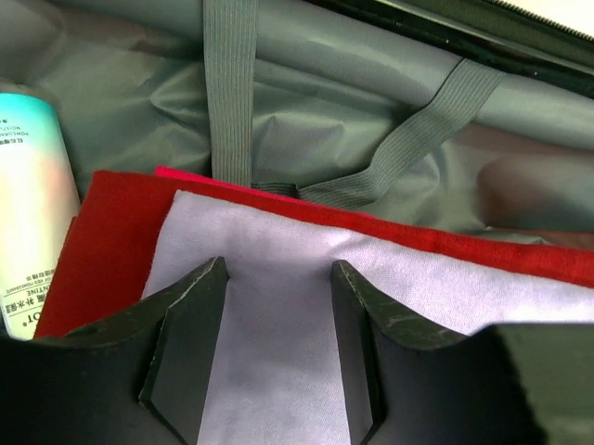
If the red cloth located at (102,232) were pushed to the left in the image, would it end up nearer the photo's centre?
no

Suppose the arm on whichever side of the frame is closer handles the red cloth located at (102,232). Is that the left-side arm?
yes

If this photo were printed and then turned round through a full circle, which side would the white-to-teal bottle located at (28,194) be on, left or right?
left

